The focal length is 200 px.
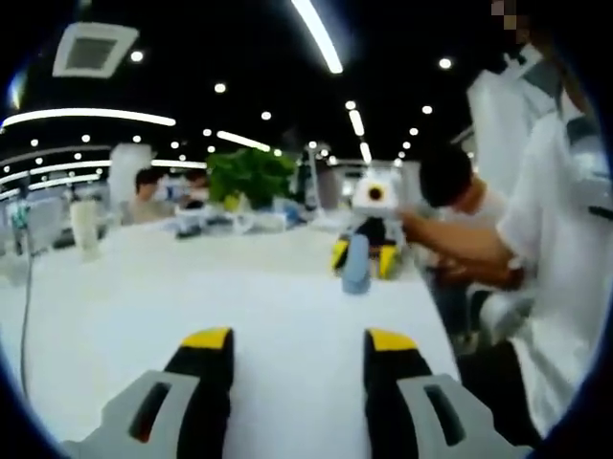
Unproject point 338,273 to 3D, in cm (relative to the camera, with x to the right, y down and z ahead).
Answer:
(4.6, 5.0, 27.4)

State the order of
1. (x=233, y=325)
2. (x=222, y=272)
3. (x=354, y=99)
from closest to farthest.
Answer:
(x=233, y=325), (x=222, y=272), (x=354, y=99)

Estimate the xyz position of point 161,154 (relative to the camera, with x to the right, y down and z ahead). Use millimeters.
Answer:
(-4004, -2316, 4312)

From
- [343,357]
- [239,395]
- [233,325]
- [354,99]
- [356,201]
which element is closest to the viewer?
[239,395]

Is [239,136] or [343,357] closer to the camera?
[343,357]

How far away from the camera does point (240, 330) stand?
0.491 feet

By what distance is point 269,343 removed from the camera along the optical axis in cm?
13.6

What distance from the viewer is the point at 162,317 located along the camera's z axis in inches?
5.84

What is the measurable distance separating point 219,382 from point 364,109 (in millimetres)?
4553

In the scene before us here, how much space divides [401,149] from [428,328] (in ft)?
18.52

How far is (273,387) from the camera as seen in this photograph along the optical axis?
0.10 m

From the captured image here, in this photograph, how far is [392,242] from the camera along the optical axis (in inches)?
10.58

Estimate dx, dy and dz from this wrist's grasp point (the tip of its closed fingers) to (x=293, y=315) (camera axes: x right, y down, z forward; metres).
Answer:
(-0.008, 0.021, 0.053)

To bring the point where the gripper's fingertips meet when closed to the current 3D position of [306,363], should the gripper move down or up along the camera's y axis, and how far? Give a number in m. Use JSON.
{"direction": "down", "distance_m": 0.033}

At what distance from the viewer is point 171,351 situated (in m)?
0.11

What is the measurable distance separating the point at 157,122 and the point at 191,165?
1.68 metres

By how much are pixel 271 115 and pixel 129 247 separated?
174.88 inches

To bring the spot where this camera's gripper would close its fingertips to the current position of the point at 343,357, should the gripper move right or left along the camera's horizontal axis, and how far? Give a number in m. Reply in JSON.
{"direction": "right", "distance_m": 0.029}

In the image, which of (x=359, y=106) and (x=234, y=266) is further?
(x=359, y=106)

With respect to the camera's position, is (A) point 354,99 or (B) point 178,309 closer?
(B) point 178,309

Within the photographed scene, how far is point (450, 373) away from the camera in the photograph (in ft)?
0.28

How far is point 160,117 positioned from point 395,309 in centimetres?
507.4

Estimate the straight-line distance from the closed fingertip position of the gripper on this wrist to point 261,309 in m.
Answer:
0.07

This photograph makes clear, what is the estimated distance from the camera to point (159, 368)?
9.0cm

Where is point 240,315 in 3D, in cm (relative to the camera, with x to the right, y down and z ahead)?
(-5.9, 7.2, 17.3)

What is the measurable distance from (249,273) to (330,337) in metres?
0.16

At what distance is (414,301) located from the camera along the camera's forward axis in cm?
18.8
